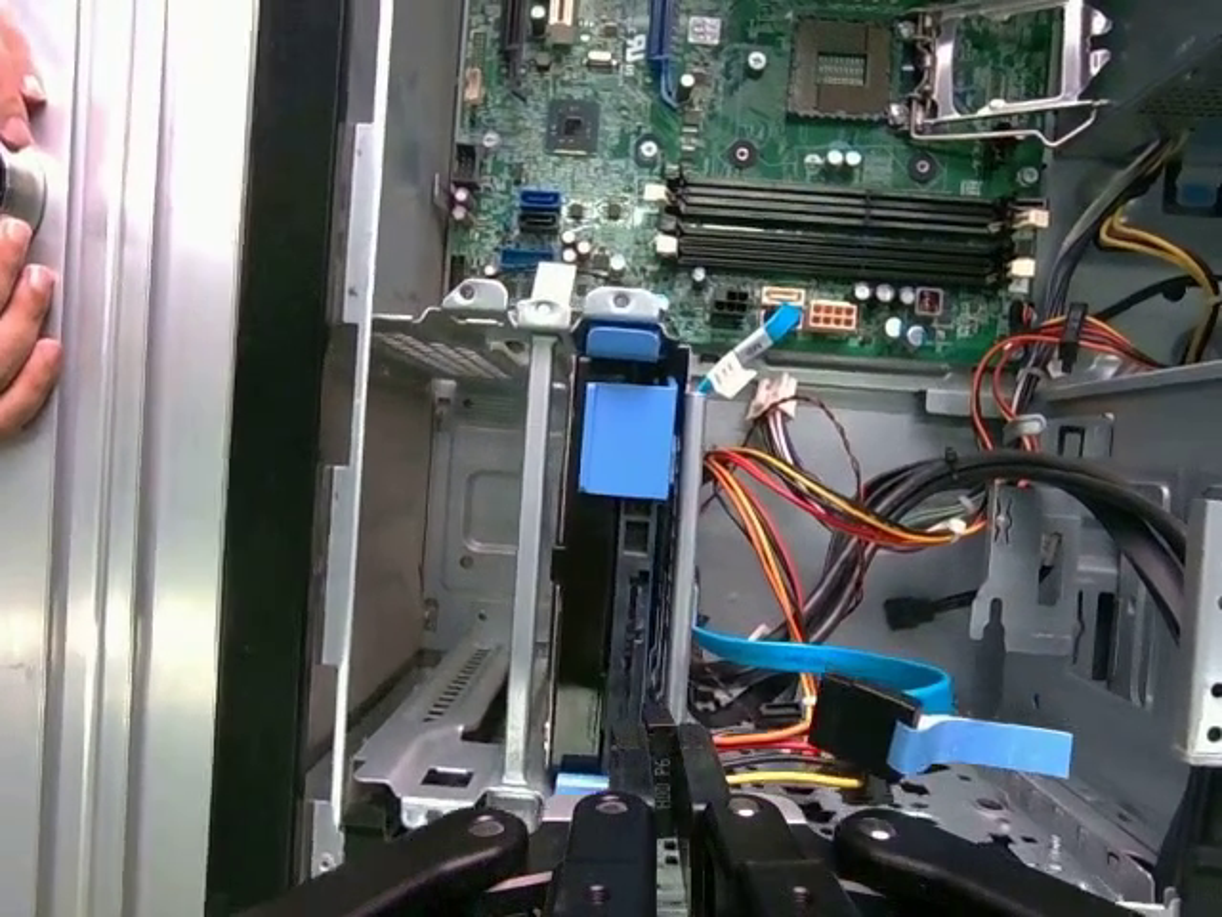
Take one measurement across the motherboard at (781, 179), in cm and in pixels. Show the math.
Physical size ≈ 24.1 cm
Edges: (454, 171), (1040, 186)
Apparent size = sqrt((1040 - 454)^2 + (186 - 171)^2) = 586 px
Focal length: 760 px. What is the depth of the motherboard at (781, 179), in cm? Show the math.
Depth = focal length * physical size / apparent size = 760 * 24.1 / 586 = 31.3 cm
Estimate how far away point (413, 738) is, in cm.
20.7
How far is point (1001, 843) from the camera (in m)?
0.21
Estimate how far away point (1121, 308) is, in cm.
31.6
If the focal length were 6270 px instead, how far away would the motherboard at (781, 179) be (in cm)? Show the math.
Depth = focal length * physical size / apparent size = 6270 * 24.1 / 586 = 257.9 cm
